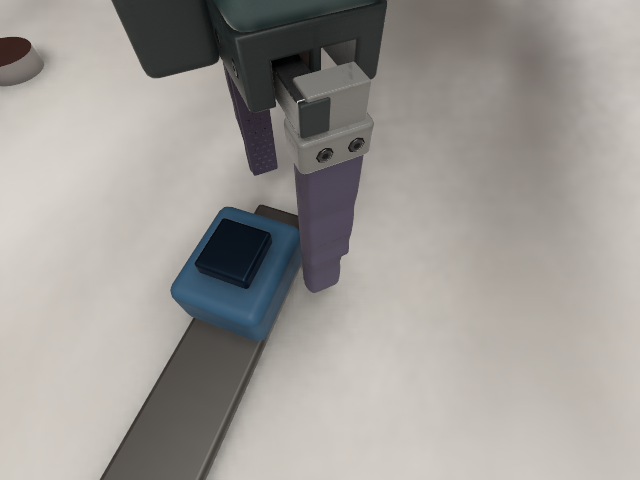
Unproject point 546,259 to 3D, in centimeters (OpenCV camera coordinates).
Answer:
(15.2, 1.3, 23.0)

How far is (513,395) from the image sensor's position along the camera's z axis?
0.186 meters

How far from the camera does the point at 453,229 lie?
0.794 ft

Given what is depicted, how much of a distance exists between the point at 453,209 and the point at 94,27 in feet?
1.394

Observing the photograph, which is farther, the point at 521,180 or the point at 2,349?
the point at 521,180

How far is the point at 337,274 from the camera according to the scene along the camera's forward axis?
0.566ft

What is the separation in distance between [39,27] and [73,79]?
0.386 ft

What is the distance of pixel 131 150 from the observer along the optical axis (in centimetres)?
28.0

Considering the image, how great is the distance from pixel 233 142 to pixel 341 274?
14.9cm

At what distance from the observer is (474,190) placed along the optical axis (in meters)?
0.261

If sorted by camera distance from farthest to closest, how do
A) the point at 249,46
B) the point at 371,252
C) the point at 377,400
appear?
the point at 371,252
the point at 377,400
the point at 249,46

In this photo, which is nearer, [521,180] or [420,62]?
[521,180]

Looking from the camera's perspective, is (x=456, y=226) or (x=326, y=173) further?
(x=456, y=226)

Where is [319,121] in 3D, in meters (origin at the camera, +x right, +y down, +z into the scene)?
(0.000, -0.029, 0.083)

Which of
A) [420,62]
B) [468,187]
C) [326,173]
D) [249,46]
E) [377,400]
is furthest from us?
[420,62]

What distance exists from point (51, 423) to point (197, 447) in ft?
0.267

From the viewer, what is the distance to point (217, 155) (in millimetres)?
278

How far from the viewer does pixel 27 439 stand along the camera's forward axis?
17.3 centimetres

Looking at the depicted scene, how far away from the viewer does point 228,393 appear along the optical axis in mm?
176

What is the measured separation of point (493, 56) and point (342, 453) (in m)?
0.387

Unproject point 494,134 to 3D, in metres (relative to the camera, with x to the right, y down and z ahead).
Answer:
(0.149, -0.090, 0.293)

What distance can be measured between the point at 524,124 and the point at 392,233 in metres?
0.172

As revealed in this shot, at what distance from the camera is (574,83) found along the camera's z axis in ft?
1.088
